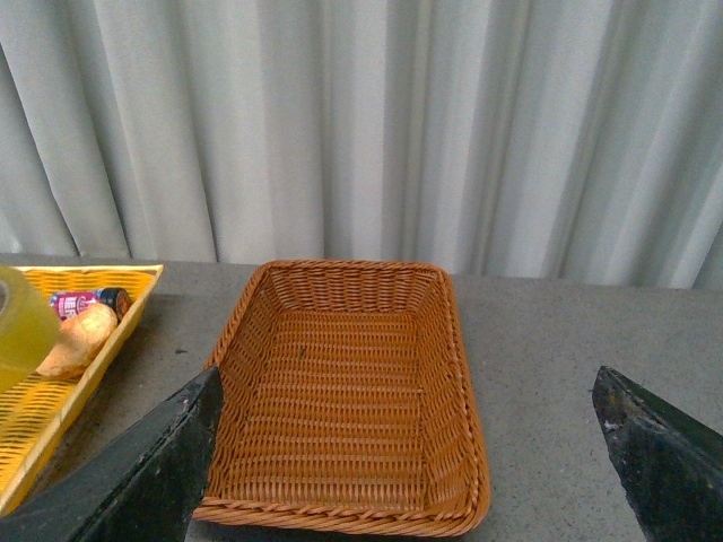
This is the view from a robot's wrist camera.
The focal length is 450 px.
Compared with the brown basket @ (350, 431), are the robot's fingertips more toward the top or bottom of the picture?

top

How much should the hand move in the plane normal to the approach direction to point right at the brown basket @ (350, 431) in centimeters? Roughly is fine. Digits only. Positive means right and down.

-2, 26

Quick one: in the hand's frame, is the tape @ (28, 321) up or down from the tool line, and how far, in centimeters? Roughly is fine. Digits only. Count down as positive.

15

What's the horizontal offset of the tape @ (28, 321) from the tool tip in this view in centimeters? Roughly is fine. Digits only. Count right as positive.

-29

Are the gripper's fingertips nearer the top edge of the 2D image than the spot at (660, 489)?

yes

